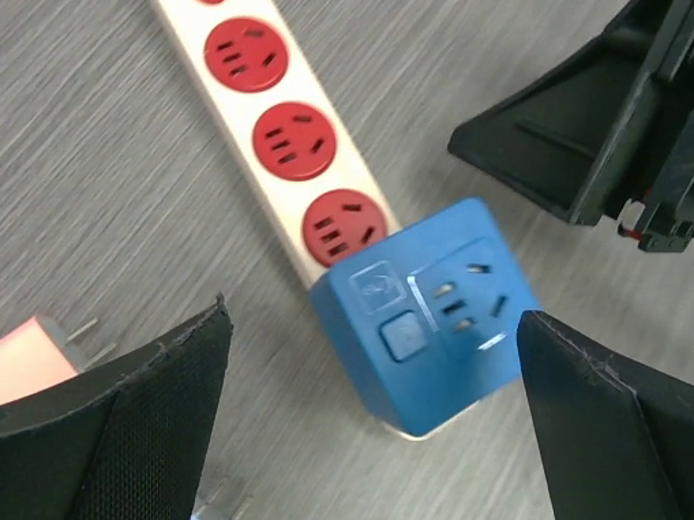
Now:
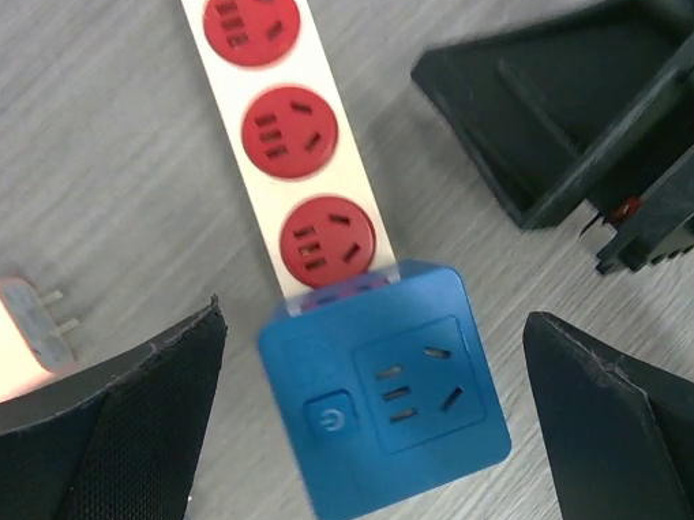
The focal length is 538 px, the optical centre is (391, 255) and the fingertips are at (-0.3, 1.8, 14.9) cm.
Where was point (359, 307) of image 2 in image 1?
[403, 241]
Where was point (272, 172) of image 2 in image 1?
[285, 175]
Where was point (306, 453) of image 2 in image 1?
[387, 372]
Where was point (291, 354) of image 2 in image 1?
[357, 286]
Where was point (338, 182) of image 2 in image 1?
[346, 177]
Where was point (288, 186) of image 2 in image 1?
[302, 185]
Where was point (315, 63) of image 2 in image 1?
[308, 83]
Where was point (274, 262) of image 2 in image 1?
[299, 254]
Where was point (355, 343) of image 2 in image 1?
[409, 270]
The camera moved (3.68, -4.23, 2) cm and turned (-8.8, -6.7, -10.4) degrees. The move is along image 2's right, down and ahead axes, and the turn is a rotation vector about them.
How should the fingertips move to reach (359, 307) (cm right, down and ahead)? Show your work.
In image 1: (403, 241)
Lens distortion: small
Without the rotation = (403, 241) rotated by (8.8, 6.7, 10.4) degrees = (477, 165)
Disparity in y = 165 − 307 = -142 px
Pixels from centre = 165 − 255 = -90 px
Depth = (focal length × move down − pixels from centre × move ahead) / disparity = (538 × (-4.23) − (-90) × 2) / (-142) = (-2275.74 − (-180)) / (-142) = -2095.74 / (-142) = 14.8 cm
Right of the camera = (x − centre x) × depth / focal length = (359 − 391) × 14.8 / 538 = -0.9 cm
Down from the camera = (y − centre y) × depth / focal length = (307 − 255) × 14.8 / 538 = 1.4 cm
Offset = (right, down, depth) − fingertips = (-0.9, 1.4, 14.8) − (-0.3, 1.8, 14.9) = (-0.6, -0.4, -0.1) cm
Between the fingers? yes
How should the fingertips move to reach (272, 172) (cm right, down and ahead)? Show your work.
In image 1: (285, 175)
Lens distortion: small
Without the rotation = (285, 175) rotated by (8.8, 6.7, 10.4) degrees = (370, 77)
Disparity in x = 370 − 272 = 98 px
Pixels from centre = 370 − 391 = -21 px
Depth = (focal length × move right − pixels from centre × move ahead) / disparity = (538 × 3.68 − (-21) × 2) / 98 = (1979.84 − (-42)) / 98 = 2021.84 / 98 = 20.6 cm
Right of the camera = (x − centre x) × depth / focal length = (272 − 391) × 20.6 / 538 = -4.6 cm
Down from the camera = (y − centre y) × depth / focal length = (172 − 255) × 20.6 / 538 = -3.2 cm
Offset = (right, down, depth) − fingertips = (-4.6, -3.2, 20.6) − (-0.3, 1.8, 14.9) = (-4.3, -5.0, 5.7) cm
Between the fingers? no
